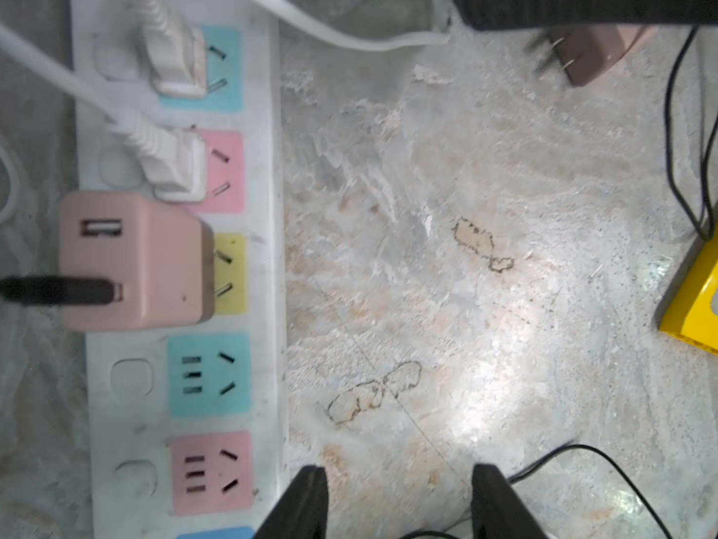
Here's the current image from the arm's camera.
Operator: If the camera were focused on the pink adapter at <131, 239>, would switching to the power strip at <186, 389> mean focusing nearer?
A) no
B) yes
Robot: A
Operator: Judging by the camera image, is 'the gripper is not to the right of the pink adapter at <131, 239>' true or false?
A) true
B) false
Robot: B
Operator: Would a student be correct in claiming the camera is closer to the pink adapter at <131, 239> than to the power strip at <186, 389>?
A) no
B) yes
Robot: B
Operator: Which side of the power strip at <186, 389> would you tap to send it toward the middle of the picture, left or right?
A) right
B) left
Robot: B
